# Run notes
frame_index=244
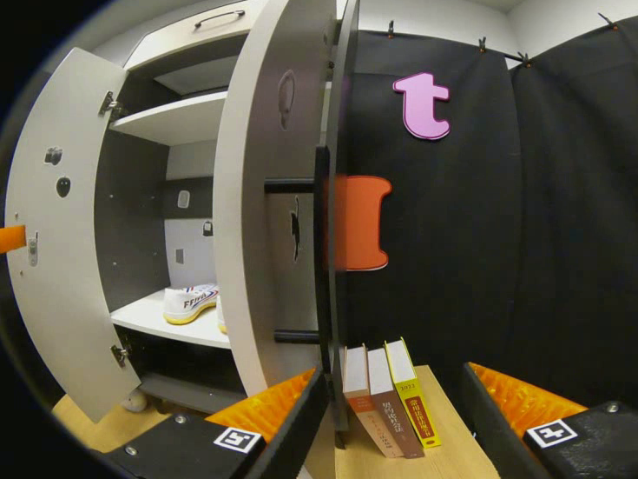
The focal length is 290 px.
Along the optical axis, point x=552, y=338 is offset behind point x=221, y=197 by 0.460 m.
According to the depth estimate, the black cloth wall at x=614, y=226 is 0.405 m from the camera.
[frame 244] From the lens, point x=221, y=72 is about 0.574 m away.
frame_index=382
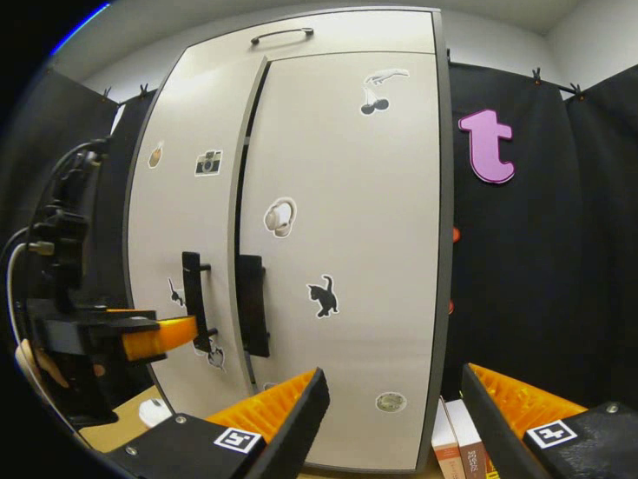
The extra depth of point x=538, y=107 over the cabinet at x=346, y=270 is 0.344 m.
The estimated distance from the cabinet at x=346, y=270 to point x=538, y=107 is 1.014 m.
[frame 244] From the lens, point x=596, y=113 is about 0.412 m away.
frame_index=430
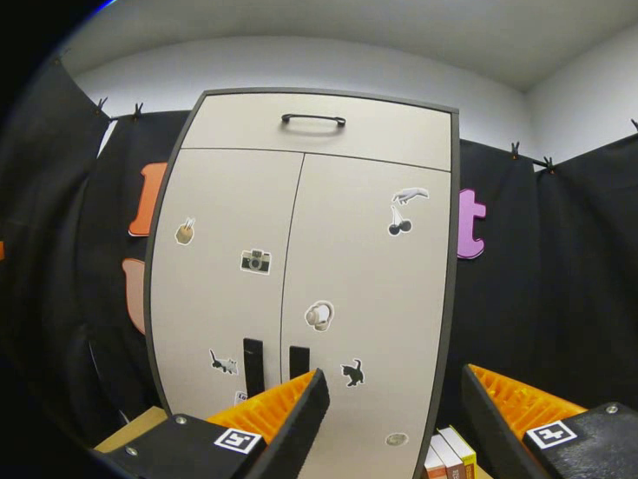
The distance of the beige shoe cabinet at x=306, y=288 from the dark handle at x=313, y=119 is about 0.323 m.
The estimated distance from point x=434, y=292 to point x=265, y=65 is 2.046 m.
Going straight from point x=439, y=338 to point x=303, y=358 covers 0.213 m.
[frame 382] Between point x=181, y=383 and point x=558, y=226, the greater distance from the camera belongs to point x=558, y=226.
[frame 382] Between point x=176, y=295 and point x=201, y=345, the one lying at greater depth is point x=176, y=295.
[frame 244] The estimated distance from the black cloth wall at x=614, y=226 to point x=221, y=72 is 1.148 m.
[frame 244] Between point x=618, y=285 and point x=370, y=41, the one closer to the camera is point x=618, y=285.
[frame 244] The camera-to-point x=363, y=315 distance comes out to 0.820 m.
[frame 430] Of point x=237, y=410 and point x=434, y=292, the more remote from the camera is point x=434, y=292.
